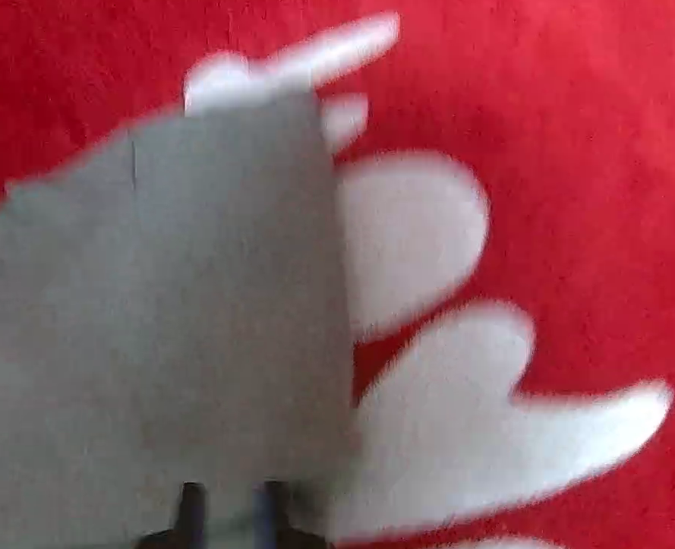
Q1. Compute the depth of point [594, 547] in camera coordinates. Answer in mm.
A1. 110

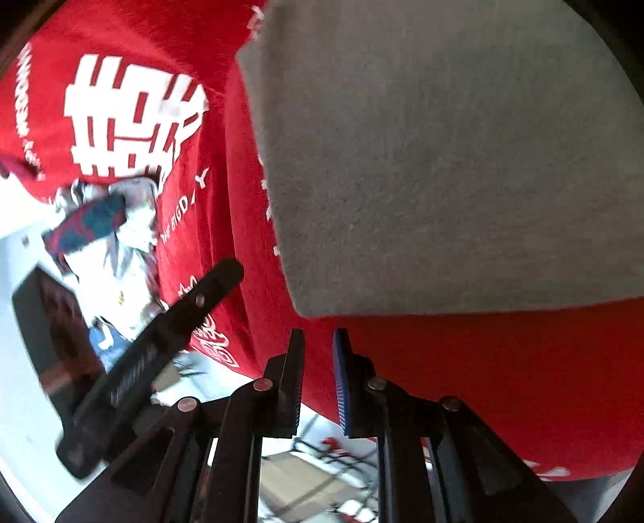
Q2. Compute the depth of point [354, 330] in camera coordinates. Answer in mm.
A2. 142

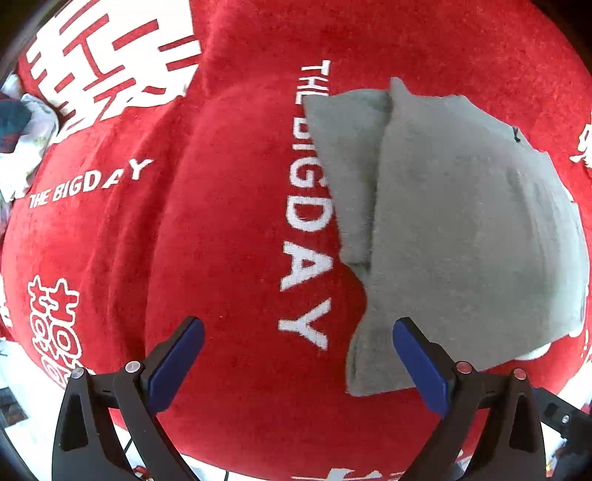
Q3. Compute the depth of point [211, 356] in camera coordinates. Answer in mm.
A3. 150

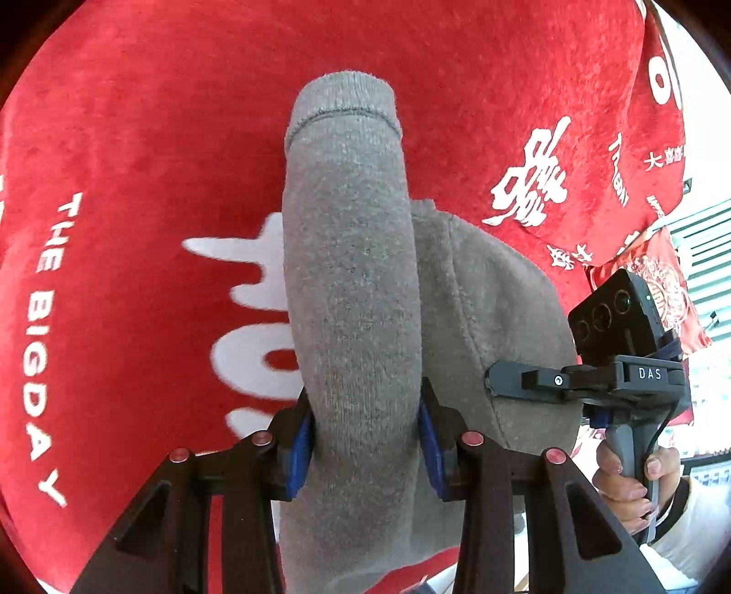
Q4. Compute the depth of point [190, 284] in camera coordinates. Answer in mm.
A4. 185

